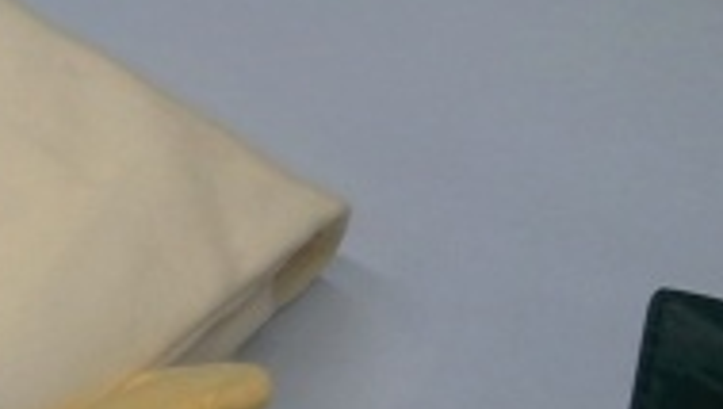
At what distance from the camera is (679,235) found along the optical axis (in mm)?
263

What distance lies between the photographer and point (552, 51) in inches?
13.37

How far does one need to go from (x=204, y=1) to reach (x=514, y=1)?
13.0cm

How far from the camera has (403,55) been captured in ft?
1.043

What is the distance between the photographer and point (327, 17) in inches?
13.02

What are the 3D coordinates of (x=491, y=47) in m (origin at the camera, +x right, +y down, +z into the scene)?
(0.047, -0.059, 0.335)

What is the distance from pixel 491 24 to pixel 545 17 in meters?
0.027

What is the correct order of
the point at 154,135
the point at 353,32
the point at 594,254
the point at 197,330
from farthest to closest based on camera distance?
the point at 353,32 > the point at 594,254 > the point at 154,135 > the point at 197,330

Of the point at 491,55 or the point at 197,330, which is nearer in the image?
the point at 197,330

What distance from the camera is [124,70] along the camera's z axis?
0.203 m

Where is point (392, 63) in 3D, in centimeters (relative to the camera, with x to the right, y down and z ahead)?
(1.0, -5.0, 31.2)

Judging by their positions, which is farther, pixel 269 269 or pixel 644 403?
pixel 269 269

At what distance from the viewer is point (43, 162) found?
172mm

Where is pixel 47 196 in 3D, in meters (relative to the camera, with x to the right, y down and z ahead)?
(-0.065, -0.002, 0.165)

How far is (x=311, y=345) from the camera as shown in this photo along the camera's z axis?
19.9 cm

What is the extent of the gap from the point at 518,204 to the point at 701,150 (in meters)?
0.080

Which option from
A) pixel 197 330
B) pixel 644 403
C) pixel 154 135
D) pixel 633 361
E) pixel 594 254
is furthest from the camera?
pixel 594 254

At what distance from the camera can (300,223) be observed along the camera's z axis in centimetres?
18.4

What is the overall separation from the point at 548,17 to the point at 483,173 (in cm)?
12.0

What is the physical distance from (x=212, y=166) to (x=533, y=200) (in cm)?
11.6

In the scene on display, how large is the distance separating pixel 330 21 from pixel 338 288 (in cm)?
14.6

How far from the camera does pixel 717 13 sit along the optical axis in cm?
39.4

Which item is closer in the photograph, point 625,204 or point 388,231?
point 388,231
